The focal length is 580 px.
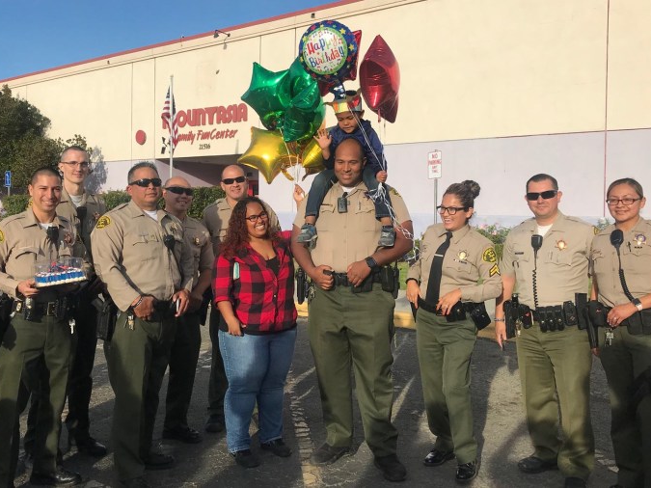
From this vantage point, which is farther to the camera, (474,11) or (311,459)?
(474,11)

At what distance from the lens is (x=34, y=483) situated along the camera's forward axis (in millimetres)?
3574

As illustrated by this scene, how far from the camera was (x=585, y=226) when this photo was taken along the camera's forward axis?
391cm

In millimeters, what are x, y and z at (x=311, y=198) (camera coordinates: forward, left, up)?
(4144, 105, 327)

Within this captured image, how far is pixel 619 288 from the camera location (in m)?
3.68

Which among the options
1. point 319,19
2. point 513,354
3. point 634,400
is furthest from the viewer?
point 319,19

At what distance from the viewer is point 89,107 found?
89.3 ft

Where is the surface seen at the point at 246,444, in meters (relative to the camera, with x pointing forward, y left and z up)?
(4.01, 0.55, -1.39)

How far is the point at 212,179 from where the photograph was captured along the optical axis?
26.9 m

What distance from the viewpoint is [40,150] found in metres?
26.3

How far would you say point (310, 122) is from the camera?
480 centimetres

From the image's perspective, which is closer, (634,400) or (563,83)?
(634,400)

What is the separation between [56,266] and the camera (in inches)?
136

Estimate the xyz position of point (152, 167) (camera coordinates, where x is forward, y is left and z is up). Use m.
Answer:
(3.95, 1.19, 0.53)

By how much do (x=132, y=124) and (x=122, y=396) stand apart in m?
24.5

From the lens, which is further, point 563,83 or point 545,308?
point 563,83

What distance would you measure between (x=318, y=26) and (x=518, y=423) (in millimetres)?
3663

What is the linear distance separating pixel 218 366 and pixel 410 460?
5.71ft

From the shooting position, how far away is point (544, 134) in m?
16.8

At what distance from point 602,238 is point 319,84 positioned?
2.45m

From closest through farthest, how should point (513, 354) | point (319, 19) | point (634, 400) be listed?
point (634, 400) < point (513, 354) < point (319, 19)

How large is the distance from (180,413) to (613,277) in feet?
10.4

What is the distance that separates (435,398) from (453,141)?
15.1m
